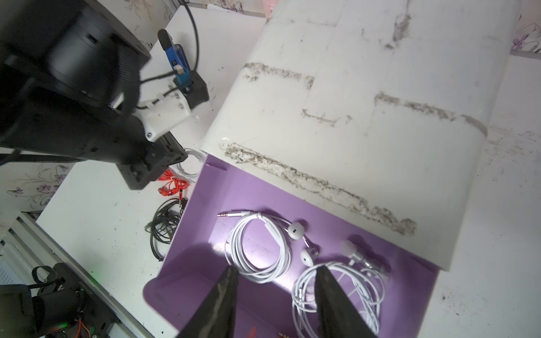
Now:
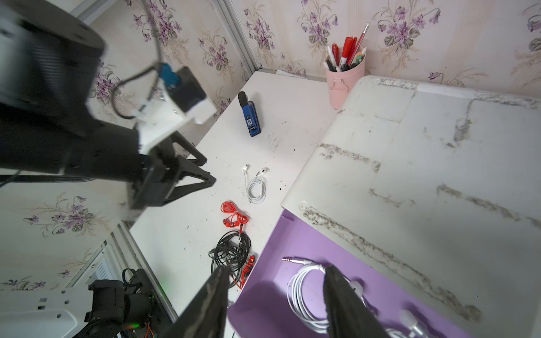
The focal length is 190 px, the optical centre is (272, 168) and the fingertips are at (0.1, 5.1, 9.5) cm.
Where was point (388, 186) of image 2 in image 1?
[322, 104]
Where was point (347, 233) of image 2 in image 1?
[276, 167]
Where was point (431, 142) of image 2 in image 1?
[368, 46]
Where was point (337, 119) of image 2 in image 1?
[264, 30]
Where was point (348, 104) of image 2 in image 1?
[276, 10]
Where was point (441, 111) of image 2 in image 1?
[380, 8]
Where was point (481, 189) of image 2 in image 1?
[417, 92]
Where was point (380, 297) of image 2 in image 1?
[322, 233]
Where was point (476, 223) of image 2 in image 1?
[413, 130]
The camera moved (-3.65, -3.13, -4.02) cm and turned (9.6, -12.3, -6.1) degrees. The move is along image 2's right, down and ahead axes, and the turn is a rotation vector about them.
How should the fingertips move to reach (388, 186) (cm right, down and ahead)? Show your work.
Same point in image 1: (322, 104)
Lens distortion: small, but non-square pixels can throw off triangulation
Depth: about 17.6 cm
Right of the camera = (x - centre x) * depth / focal length = (388 - 272) * 17.6 / 190 = 10.7 cm
Down from the camera = (y - centre y) * depth / focal length = (186 - 168) * 17.6 / 190 = 1.7 cm
From the fingertips = (right, down, depth) - fingertips = (10.7, 1.7, 17.6) - (0.1, 5.1, 9.5) = (10.6, -3.4, 8.1) cm
If I closed now, would that point be between the fingertips? no
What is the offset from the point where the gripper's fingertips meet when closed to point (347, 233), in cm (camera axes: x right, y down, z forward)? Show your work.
Same point in image 1: (276, 167)
Lens distortion: small
With the camera's turn undone = (276, 167) rotated by (-9.6, 12.3, 6.1) degrees = (316, 202)
Parallax in x = 316 - 347 = -31 px
Pixels from centre = 316 - 272 = 44 px
Depth = (focal length * move right - pixels from centre * move ahead) / parallax = (190 * (-3.65) - 44 * (-4.02)) / (-31) = (-693.5 - (-176.88)) / (-31) = -516.62 / (-31) = 16.7 cm
Right of the camera: about 6.6 cm
Down from the camera: about 5.4 cm
From the fingertips = (right, down, depth) - fingertips = (6.6, 5.4, 16.7) - (0.1, 5.1, 9.5) = (6.5, 0.3, 7.2) cm
If I closed now, would that point be between the fingertips? no
